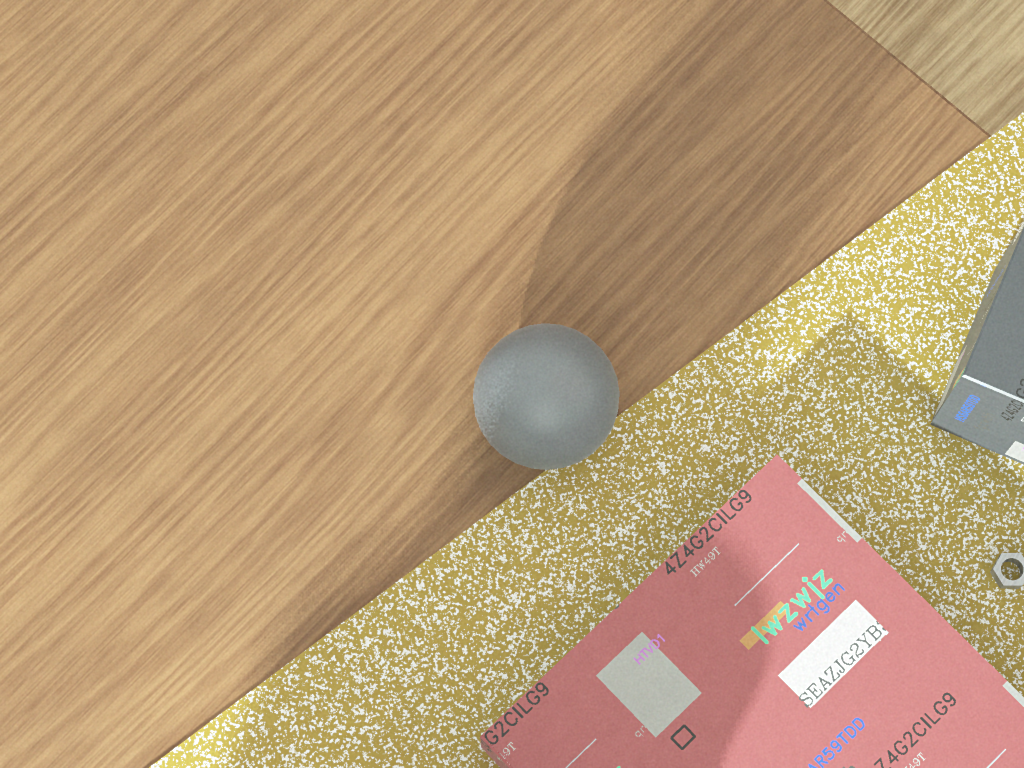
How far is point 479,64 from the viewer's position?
3.173ft

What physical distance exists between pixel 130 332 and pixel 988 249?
0.35 meters

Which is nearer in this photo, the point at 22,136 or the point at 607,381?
the point at 607,381

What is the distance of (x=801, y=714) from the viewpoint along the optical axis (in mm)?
858

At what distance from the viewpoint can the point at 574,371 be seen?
0.87m

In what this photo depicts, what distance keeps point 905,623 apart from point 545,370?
6.51 inches

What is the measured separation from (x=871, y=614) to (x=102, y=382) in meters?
0.32

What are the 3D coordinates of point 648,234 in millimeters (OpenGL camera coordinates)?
(56, 61, -946)

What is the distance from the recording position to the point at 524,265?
0.94 metres

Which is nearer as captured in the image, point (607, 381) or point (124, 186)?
point (607, 381)

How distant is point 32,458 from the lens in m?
0.92

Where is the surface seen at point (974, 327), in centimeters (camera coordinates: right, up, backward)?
(18.2, 2.2, -90.7)

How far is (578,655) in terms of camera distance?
864 mm

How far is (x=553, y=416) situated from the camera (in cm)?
86.8

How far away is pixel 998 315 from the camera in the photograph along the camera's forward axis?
2.825ft

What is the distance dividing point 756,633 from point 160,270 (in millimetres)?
284
